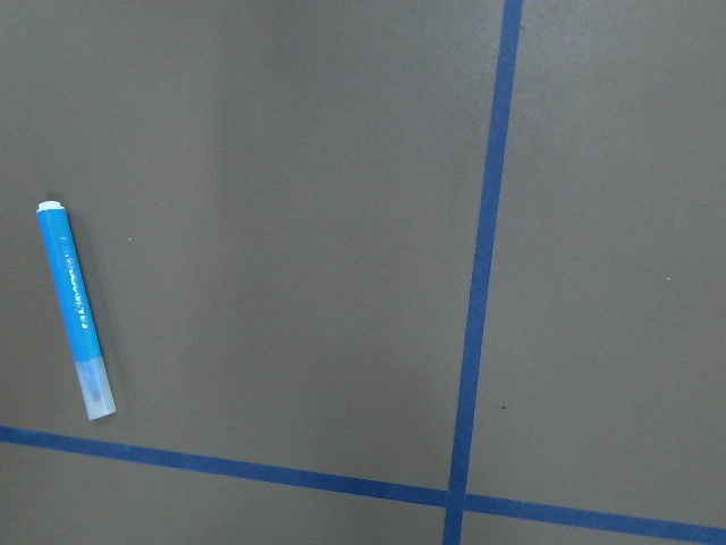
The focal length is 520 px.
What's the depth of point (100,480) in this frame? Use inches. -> 12.8 inches
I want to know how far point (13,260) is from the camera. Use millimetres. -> 329 millimetres
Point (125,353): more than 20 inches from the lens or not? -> nope
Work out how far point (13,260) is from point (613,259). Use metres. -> 0.362 metres
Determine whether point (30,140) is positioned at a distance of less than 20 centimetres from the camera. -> nope
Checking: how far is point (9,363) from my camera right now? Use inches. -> 13.0 inches
